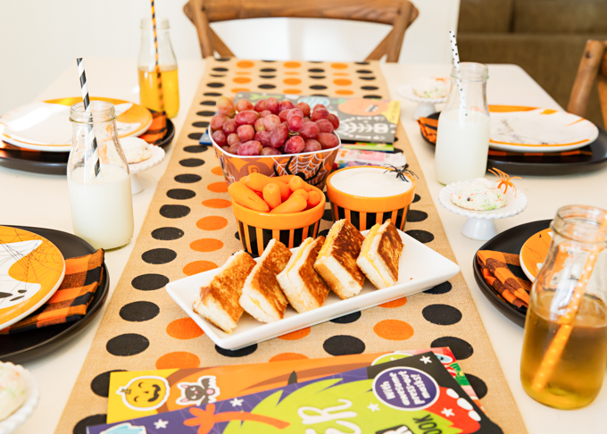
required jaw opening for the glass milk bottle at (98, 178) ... 0.061m
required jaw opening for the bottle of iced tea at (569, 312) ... 0.059m
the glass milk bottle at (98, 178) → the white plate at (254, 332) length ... 0.250m
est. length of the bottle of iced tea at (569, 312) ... 0.155m
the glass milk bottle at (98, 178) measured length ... 0.147m
